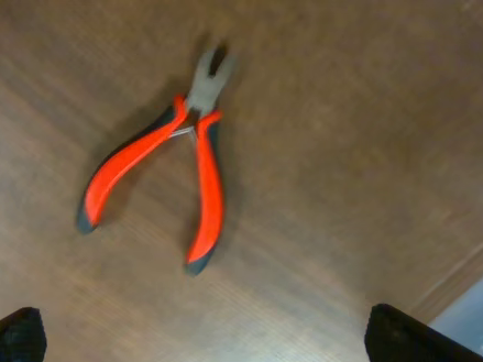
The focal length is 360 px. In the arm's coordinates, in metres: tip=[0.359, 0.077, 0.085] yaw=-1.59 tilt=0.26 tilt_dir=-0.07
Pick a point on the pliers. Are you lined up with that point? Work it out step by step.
Pliers: at (215, 65)
Spot straight below the gripper: (203, 233)
Error right in the image ≈ 0.005 m
Error up in the image ≈ 0.082 m
Image right, in the arm's axes = (cos(yaw), sin(yaw)) = (cos(-1.59), sin(-1.59)) = (-0.019, -1.000)
Image up, in the arm's axes = (-sin(yaw), cos(yaw)) = (1.000, -0.019)
Move = error right · image right + error up · image up = 0.005 · (-0.019, -1.000) + 0.082 · (1.000, -0.019) = (0.082, -0.007) m
New position = tip + move = (0.359, 0.077) + (0.082, -0.007) = (0.441, 0.070) m
Distance to move = √(0.082² + (-0.007)²) = 0.082 m
Lined up (within 0.02 m)? 0.082 ≥ 0.02, so no
